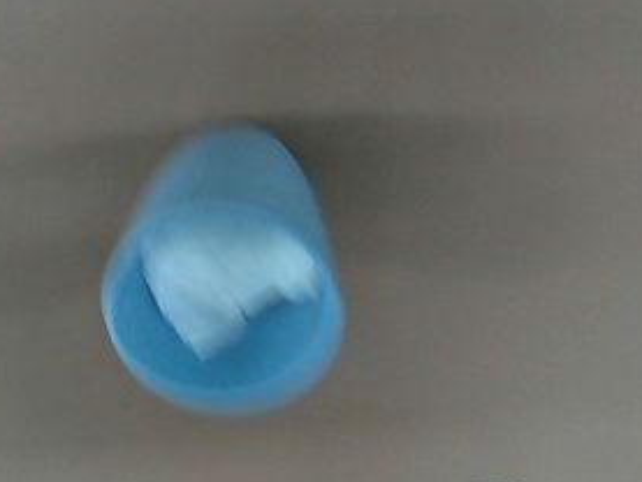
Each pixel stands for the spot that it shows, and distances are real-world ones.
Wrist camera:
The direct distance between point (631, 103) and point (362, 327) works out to 16 centimetres.
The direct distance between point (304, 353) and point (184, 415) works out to 16 centimetres.
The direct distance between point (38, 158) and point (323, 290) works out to 15 centimetres.
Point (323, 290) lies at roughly 32 centimetres from the camera.
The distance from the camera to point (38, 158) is 38 centimetres.
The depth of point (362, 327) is 44 centimetres.
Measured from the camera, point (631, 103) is 38 centimetres away.
